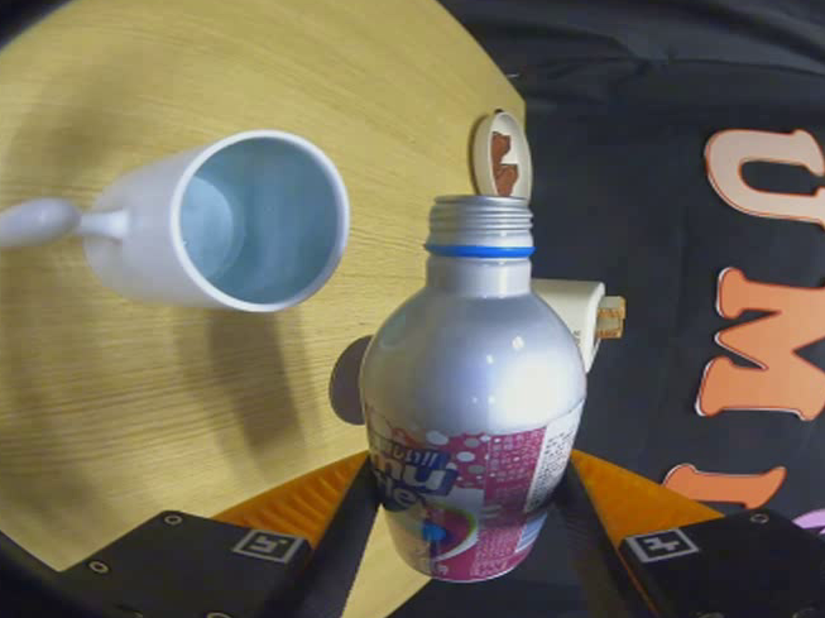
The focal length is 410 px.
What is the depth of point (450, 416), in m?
0.10
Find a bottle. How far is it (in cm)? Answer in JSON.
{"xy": [471, 362], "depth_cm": 9.7}
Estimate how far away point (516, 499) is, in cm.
10.8
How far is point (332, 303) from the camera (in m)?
0.30
